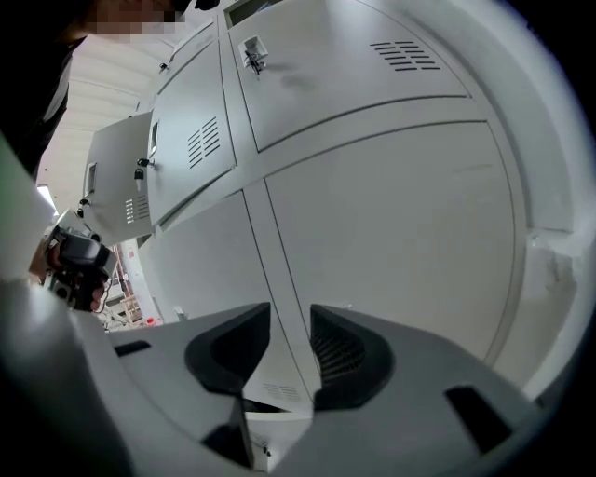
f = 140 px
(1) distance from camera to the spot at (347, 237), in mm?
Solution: Approximately 125 mm
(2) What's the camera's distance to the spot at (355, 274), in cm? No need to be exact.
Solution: Approximately 13 cm
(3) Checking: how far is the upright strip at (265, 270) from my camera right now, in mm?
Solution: Approximately 156 mm
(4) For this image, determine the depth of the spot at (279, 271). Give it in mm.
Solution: Approximately 151 mm
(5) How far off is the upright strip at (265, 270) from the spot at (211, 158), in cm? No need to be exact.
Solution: Approximately 17 cm
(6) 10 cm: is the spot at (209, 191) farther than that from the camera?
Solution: Yes
